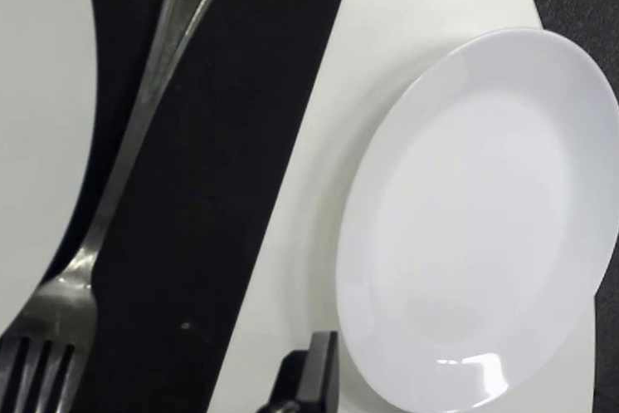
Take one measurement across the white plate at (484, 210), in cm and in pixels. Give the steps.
Physical size ≈ 18.9 cm
Opposite edges: (397, 406), (563, 38)
Size in the image = √((563 − 397)² + (406 − 38)²) = 404 px
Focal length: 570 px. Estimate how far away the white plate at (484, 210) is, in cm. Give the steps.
Distance = focal length × physical size / size in the image = 570 × 18.9 / 404 = 26.7 cm
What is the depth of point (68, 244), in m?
0.181
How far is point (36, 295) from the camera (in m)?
0.181
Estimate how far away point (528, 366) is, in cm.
34.0
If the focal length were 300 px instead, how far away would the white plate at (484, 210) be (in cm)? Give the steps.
Distance = focal length × physical size / size in the image = 300 × 18.9 / 404 = 14.0 cm
